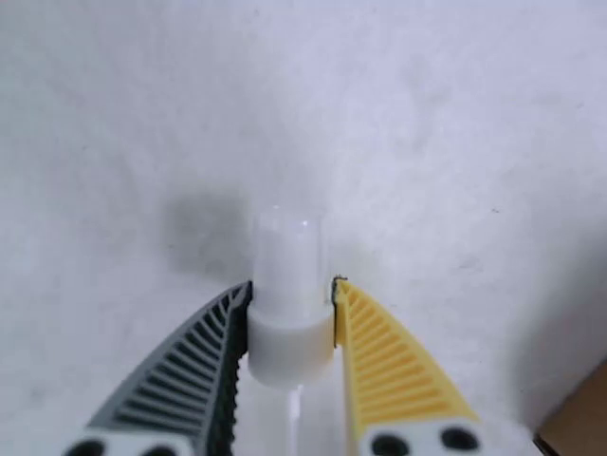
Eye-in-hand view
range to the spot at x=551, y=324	17.2 cm
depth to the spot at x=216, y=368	9.7 cm
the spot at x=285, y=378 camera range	11.9 cm
